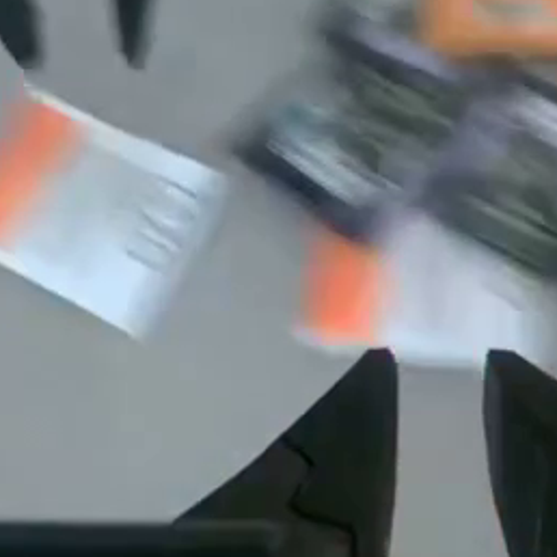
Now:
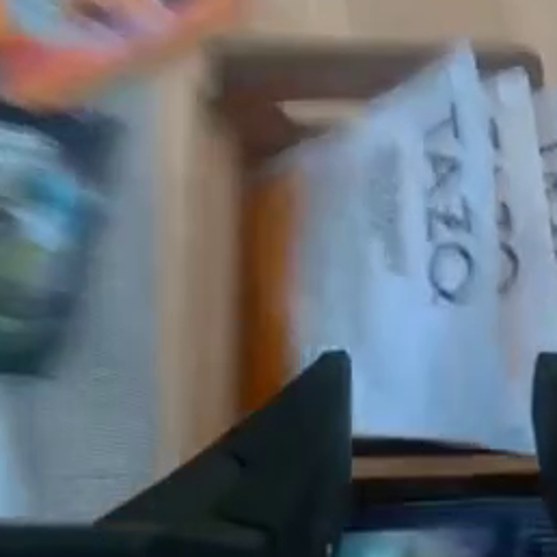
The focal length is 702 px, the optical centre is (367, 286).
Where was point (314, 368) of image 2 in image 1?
on the gripper
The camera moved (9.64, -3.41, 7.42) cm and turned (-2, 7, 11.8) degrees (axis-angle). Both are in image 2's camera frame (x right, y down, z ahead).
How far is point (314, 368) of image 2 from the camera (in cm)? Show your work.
In image 1: it moves with the camera, so can't triangulate
Estimated depth ~ 9.8 cm
